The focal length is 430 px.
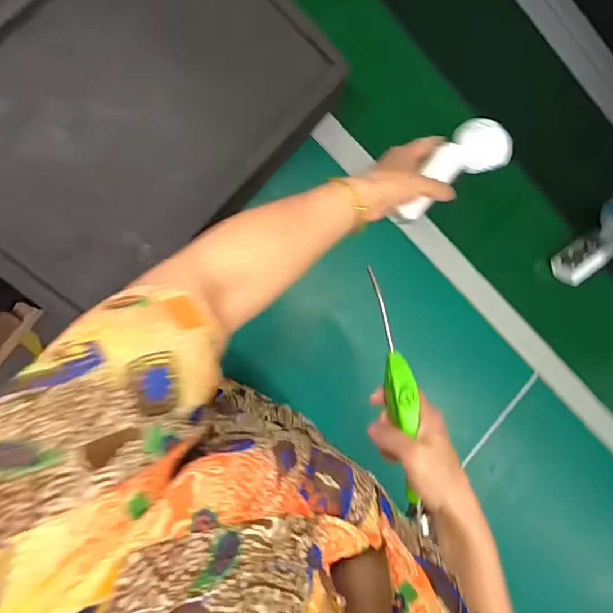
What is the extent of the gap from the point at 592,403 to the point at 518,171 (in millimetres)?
399

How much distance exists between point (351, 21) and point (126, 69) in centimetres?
27.6

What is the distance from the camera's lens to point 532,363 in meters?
0.661

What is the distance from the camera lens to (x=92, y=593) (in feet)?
0.457

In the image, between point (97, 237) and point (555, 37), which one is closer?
point (97, 237)

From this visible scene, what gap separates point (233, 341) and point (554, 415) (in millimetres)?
548

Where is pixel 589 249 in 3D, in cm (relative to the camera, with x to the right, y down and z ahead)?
(44.9, -9.0, 61.7)

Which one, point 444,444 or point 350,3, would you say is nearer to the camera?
point 444,444

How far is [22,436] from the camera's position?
0.166m

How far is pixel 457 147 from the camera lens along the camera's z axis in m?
0.467

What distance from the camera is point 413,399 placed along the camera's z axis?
1.250ft

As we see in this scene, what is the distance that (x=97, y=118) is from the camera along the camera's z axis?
0.486 meters

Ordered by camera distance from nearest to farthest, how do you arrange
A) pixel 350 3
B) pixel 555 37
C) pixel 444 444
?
1. pixel 444 444
2. pixel 350 3
3. pixel 555 37

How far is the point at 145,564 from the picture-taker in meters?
0.154

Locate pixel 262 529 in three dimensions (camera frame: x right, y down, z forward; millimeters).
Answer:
(-16, 92, 194)

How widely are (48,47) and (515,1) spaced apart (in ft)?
2.090

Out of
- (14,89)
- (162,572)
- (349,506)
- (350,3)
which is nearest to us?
(162,572)

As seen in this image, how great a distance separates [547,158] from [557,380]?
1.197 feet

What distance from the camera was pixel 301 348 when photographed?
24.95 inches

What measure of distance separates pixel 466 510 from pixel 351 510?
15.8 cm

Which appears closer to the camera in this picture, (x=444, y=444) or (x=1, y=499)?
(x=1, y=499)

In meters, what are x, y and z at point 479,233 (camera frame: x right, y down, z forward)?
(0.314, -0.134, 0.724)

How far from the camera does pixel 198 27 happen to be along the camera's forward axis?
49.7cm
